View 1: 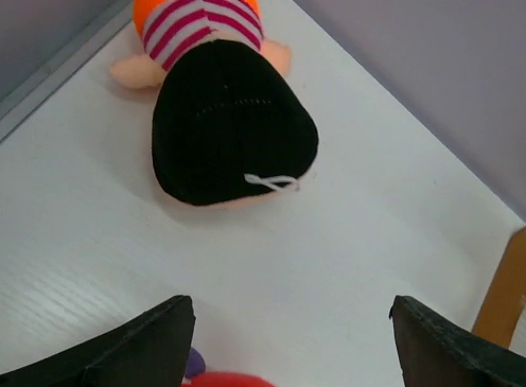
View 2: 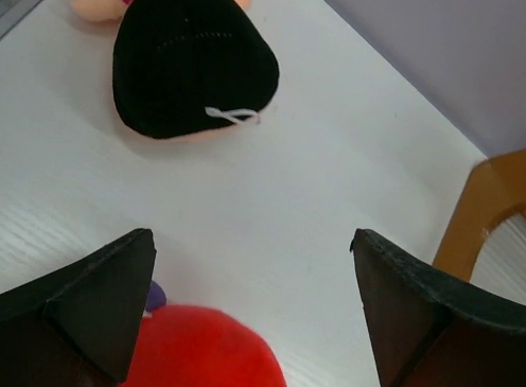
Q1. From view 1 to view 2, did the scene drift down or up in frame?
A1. up

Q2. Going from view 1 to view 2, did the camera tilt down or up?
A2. down

